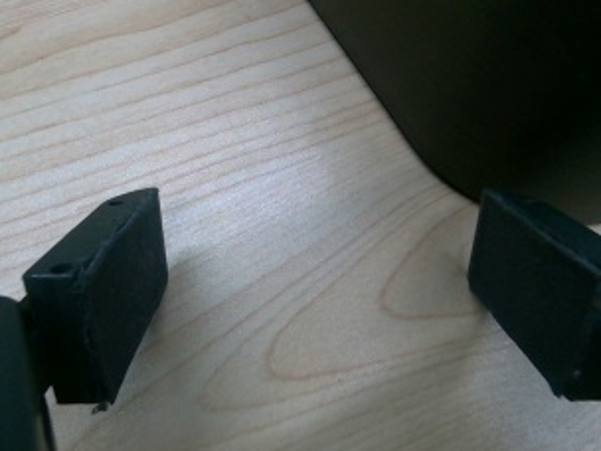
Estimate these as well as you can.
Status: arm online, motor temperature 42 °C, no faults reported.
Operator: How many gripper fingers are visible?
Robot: Two
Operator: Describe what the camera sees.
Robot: The camera looks down at a light surface with a wood-grain pattern. Two black gripper fingers come in from the left and right with nothing held between them. Part of a dark object with a rounded corner fills the upper right.
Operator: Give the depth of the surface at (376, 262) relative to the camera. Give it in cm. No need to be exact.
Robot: Around 10 centimetres.
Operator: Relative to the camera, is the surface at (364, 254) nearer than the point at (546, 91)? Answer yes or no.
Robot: No.
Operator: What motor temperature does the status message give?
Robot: The motor temperature is 42 °C.
